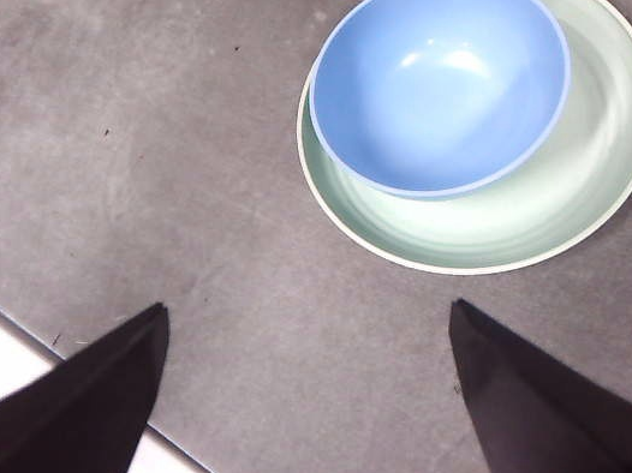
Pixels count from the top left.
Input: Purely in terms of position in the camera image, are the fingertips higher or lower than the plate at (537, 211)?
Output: Lower.
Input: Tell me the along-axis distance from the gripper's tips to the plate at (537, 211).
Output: 17.4 cm.
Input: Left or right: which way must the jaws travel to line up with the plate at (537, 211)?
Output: Right.
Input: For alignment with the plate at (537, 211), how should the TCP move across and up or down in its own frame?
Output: 12.7 cm to the right, 4.9 cm down.
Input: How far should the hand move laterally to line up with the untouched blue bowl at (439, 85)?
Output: 8.5 cm to the right.
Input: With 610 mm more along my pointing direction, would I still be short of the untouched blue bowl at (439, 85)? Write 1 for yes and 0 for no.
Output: 0
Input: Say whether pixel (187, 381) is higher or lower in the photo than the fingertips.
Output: Lower.
